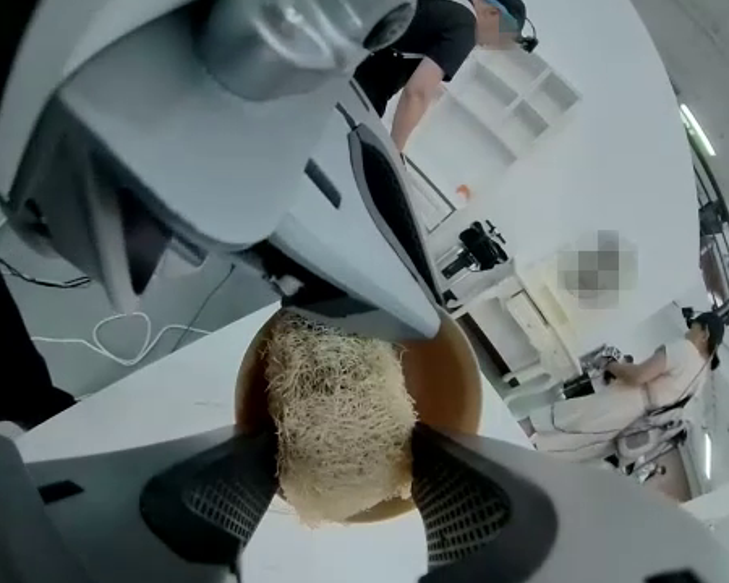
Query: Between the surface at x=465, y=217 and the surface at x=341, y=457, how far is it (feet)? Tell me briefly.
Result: About 7 ft.
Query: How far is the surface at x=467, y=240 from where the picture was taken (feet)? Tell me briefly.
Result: 6 ft or so.
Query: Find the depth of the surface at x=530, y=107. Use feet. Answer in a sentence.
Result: The depth is 4 ft.
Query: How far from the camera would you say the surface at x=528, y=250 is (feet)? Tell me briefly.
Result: Approximately 6 ft.
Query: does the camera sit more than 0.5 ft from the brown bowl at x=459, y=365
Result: No
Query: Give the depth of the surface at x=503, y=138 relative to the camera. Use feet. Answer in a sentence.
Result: Its depth is about 5 ft.
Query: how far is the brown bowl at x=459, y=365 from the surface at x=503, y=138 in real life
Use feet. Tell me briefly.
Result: Straight line: 6 ft.
